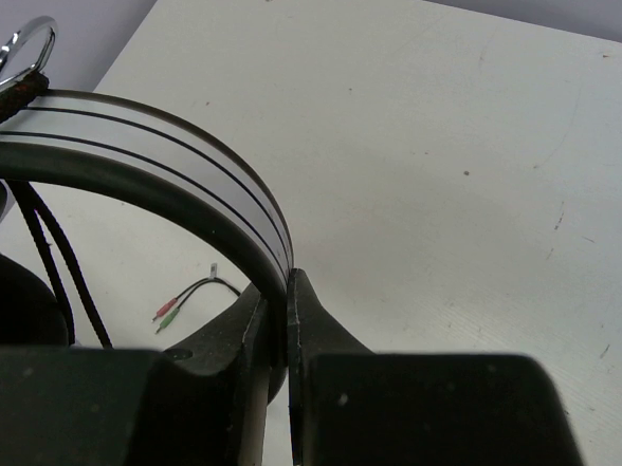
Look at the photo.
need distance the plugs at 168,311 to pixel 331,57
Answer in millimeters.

443 mm

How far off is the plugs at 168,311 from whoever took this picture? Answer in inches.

22.9 in

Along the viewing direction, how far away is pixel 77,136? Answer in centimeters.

8.7 cm

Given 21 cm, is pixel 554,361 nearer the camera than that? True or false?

False

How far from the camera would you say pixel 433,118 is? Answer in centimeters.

53.4 cm

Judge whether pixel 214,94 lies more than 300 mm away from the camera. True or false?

True

